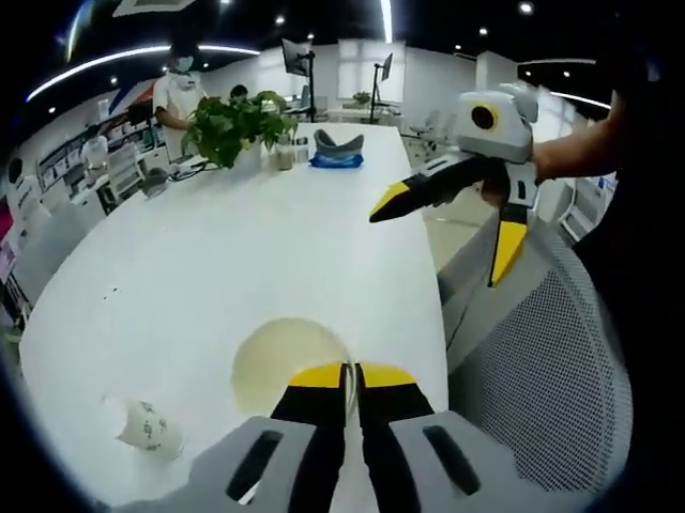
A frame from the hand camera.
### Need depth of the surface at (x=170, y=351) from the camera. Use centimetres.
Approximately 21.5 centimetres

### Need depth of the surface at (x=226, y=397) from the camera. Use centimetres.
Approximately 18.8 centimetres

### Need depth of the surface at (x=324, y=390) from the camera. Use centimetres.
Approximately 7.9 centimetres

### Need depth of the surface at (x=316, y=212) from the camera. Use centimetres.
Approximately 48.3 centimetres

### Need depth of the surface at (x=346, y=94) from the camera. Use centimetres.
Approximately 440.0 centimetres

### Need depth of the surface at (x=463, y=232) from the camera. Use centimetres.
Approximately 189.3 centimetres

